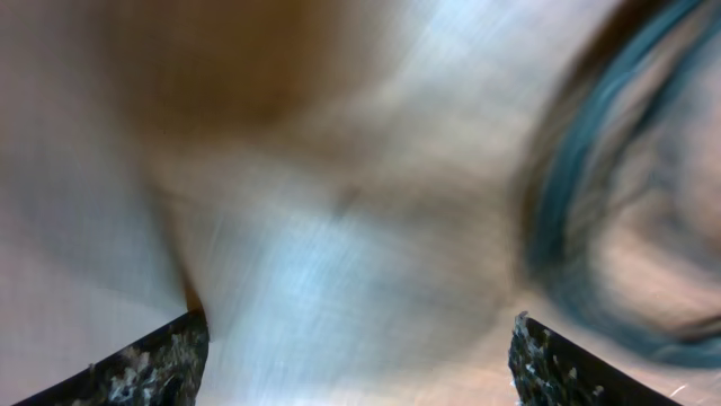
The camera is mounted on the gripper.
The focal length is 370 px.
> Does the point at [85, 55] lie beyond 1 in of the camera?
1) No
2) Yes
2
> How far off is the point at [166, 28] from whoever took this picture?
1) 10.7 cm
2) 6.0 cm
2
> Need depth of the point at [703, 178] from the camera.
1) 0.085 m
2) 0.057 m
1
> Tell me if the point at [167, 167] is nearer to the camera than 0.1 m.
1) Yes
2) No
1
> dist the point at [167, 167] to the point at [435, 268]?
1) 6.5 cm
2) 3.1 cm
1
